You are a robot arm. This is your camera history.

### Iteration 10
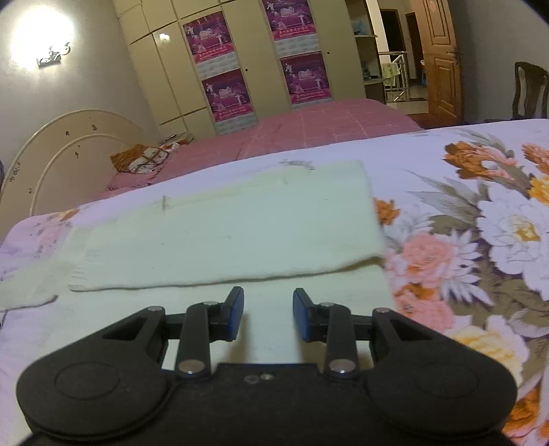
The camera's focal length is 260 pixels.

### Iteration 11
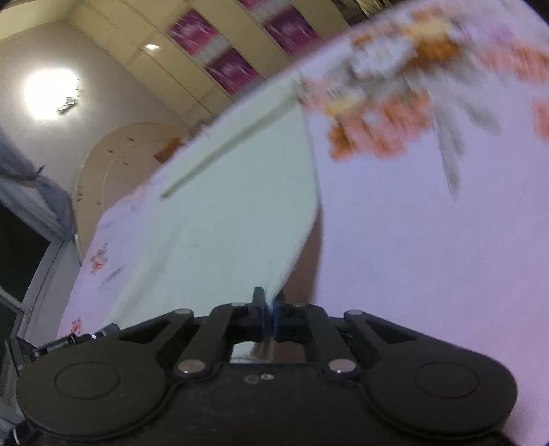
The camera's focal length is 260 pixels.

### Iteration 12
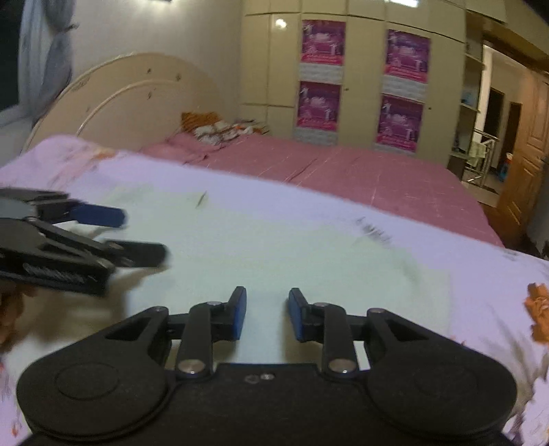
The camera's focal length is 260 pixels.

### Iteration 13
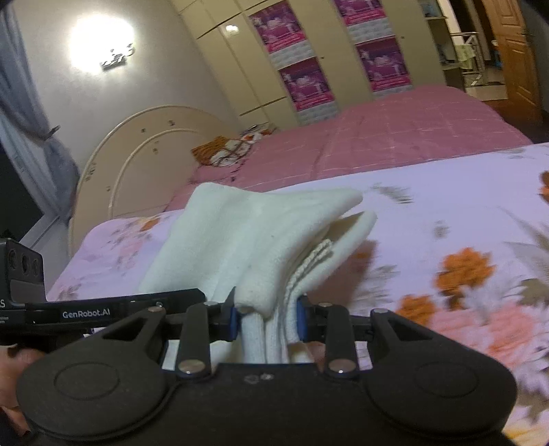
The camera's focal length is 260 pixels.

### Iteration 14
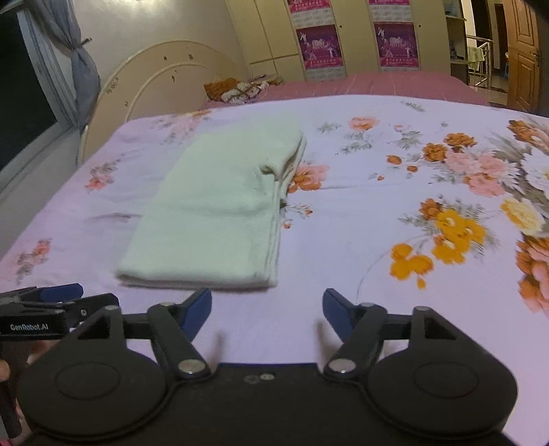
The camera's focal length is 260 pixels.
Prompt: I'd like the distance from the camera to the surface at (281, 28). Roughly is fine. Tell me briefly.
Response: Roughly 1.9 m.

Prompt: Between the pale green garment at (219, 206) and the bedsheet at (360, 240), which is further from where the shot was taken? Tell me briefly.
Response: My answer is the pale green garment.

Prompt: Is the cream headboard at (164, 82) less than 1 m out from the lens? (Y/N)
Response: N

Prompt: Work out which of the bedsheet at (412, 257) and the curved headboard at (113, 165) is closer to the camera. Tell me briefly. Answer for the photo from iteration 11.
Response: the bedsheet

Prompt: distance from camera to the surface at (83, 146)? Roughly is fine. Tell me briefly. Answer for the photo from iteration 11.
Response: Its depth is about 1.4 m.

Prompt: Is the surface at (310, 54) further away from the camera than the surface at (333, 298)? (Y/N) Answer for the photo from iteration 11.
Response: Y

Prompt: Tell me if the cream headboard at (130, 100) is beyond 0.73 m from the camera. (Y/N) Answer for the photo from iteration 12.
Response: Y

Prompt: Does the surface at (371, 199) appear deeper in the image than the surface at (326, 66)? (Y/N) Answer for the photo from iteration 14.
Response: N

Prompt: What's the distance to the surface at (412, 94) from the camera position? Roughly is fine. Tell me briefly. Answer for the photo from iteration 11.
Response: Around 0.2 m.

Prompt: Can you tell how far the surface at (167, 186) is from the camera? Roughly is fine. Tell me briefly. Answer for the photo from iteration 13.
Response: That's 1.6 m.

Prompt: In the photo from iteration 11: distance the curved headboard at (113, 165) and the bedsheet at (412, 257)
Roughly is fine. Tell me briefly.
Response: Best guess: 2.0 m.

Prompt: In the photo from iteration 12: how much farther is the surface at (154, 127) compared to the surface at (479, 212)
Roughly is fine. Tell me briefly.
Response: My estimate is 0.4 m.

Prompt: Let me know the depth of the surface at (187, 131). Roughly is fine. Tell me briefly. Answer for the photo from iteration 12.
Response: 1.7 m.

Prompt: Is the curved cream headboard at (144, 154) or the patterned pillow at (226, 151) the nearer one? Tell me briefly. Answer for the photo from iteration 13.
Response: The curved cream headboard is the nearer one.

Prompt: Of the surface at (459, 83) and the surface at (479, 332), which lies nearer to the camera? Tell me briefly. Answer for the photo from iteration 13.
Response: It looks like the surface at (479, 332) is nearer.

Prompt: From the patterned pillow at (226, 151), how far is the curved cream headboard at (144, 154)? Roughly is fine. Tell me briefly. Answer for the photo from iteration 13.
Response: roughly 0.6 m

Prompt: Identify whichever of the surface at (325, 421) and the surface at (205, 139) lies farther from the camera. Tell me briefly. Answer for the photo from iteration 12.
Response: The surface at (205, 139) is the more distant one.

